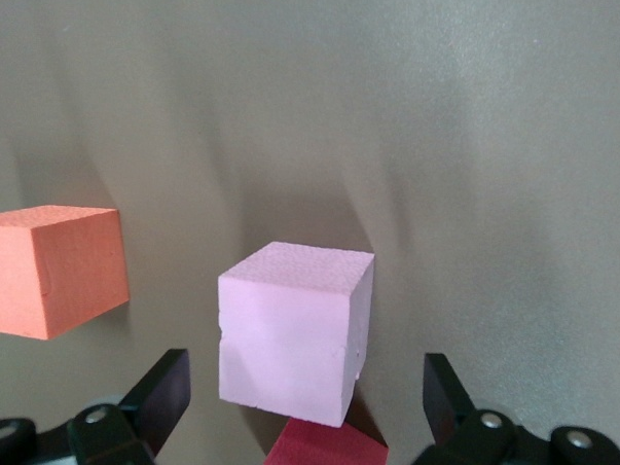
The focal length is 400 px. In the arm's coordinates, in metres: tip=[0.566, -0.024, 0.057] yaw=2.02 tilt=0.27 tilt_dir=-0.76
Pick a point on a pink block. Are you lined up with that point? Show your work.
Pink block: pixel (295, 300)
Going straight down, the gripper lands at: (310, 367)
Gap right in the picture ~ -0.006 m
Gap up in the picture ~ 0.029 m
Picture right, in the arm's axes = (cos(yaw), sin(yaw)) = (cos(2.02), sin(2.02)) = (-0.434, 0.901)
Picture up, in the arm's axes = (-sin(yaw), cos(yaw)) = (-0.901, -0.434)
Move = gap right * picture right + gap up * picture up = -0.006 * (-0.434, 0.901) + 0.029 * (-0.901, -0.434) = (-0.024, -0.018) m
New position = tip + move = (0.566, -0.024) + (-0.024, -0.018) = (0.542, -0.042) m
Length of the move = sqrt((-0.024)**2 + (-0.018)**2) = 0.030 m
Lined up (within 0.02 m)? 0.030 >= 0.02, so no
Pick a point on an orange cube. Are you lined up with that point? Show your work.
Orange cube: pixel (63, 261)
Going straight down, the gripper lands at: (310, 367)
Gap right in the picture ~ -0.149 m
Gap up in the picture ~ 0.032 m
Picture right, in the arm's axes = (cos(yaw), sin(yaw)) = (cos(2.02), sin(2.02)) = (-0.434, 0.901)
Picture up, in the arm's axes = (-sin(yaw), cos(yaw)) = (-0.901, -0.434)
Move = gap right * picture right + gap up * picture up = -0.149 * (-0.434, 0.901) + 0.032 * (-0.901, -0.434) = (0.036, -0.148) m
New position = tip + move = (0.566, -0.024) + (0.036, -0.148) = (0.602, -0.172) m
Length of the move = sqrt(0.036**2 + (-0.148)**2) = 0.152 m
Lined up (within 0.02 m)? 0.152 >= 0.02, so no
